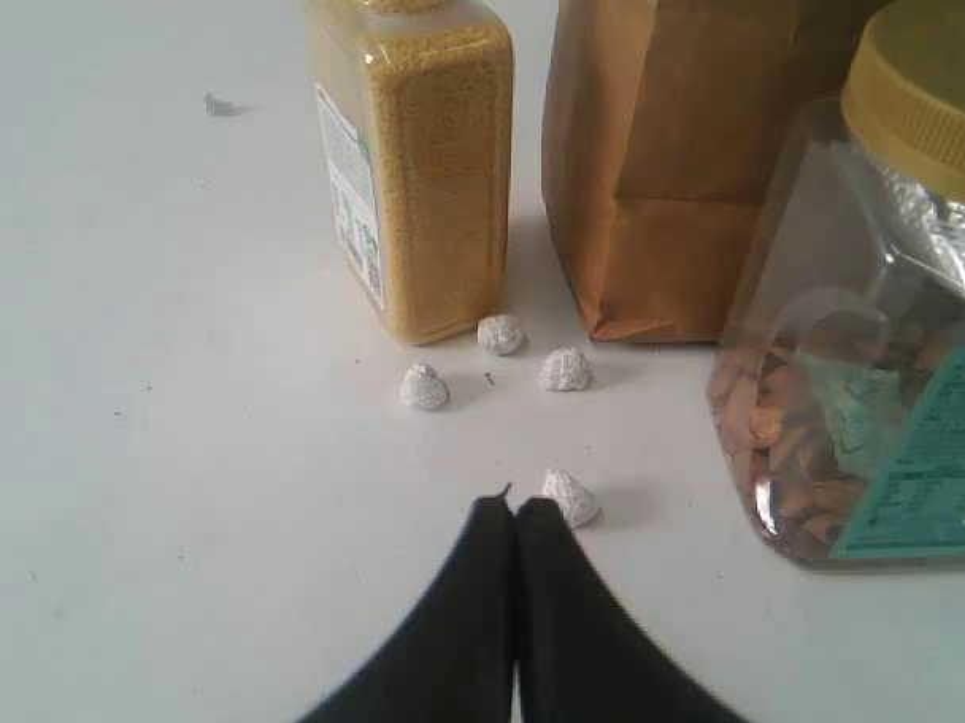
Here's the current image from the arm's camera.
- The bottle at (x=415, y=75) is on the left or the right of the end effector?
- left
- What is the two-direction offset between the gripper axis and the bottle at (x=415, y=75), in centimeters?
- 3.1 cm to the left, 6.5 cm up
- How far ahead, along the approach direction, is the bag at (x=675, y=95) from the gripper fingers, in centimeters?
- 16.2 cm
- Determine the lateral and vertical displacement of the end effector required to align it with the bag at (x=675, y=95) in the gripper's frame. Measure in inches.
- 2.1 in to the right, 2.3 in up
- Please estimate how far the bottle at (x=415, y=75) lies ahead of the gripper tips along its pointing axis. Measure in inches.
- 6.5 in
